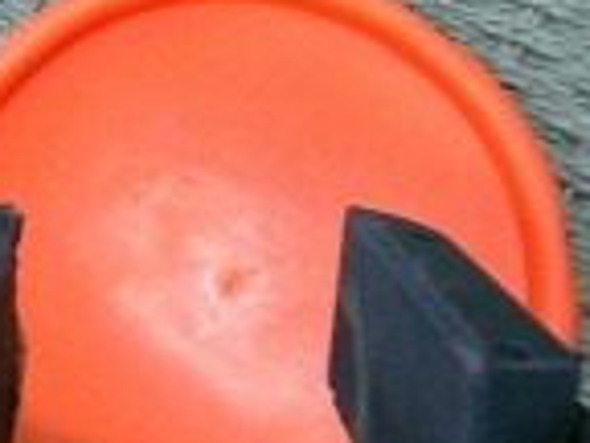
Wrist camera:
Q: Distance of the point at <575, 424> from the lens? Round it.
A: 8 cm
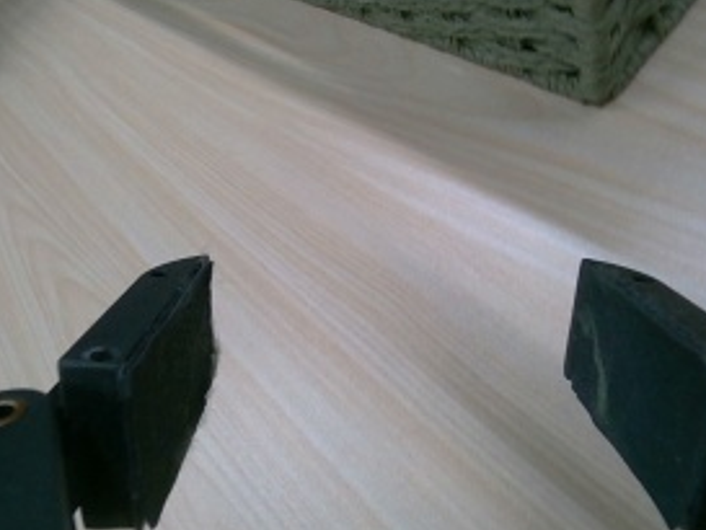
Q: Distance of the point at <477, 402> from the lens? Round it.
A: 16 cm
